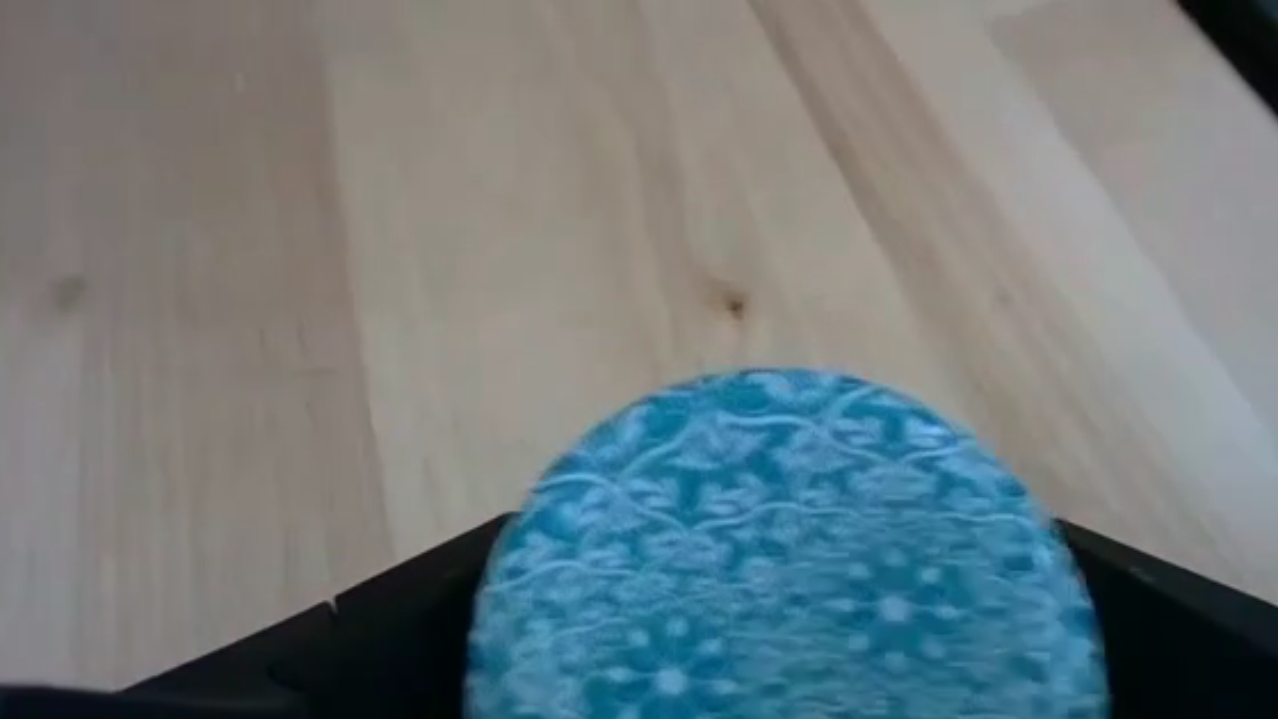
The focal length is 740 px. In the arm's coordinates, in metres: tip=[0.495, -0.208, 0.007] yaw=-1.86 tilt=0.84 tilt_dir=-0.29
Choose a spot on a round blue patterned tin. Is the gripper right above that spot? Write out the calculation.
Round blue patterned tin: at (786, 599)
Spot straight below the gripper: (777, 547)
Offset right in the image ≈ -0.001 m
Offset up in the image ≈ -0.016 m
Image right, in the arm's axes = (cos(yaw), sin(yaw)) = (cos(-1.86), sin(-1.86)) = (-0.285, -0.958)
Image up, in the arm's axes = (-sin(yaw), cos(yaw)) = (0.958, -0.285)
Move = offset right * image right + offset up * image up = -0.001 * (-0.285, -0.958) + (-0.016) * (0.958, -0.285) = (-0.015, 0.006) m
New position = tip + move = (0.495, -0.208) + (-0.015, 0.006) = (0.480, -0.202) m
Distance to move = sqrt((-0.015)^2 + 0.006^2) = 0.016 m
Lined up (within 0.02 m)? 0.016 < 0.02, so yes
